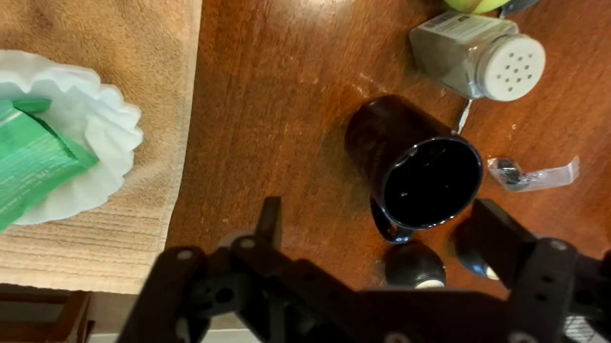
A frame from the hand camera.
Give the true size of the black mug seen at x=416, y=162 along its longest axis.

120 mm or so.

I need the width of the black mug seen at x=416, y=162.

74 mm wide.

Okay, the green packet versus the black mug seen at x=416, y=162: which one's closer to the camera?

Going with the green packet.

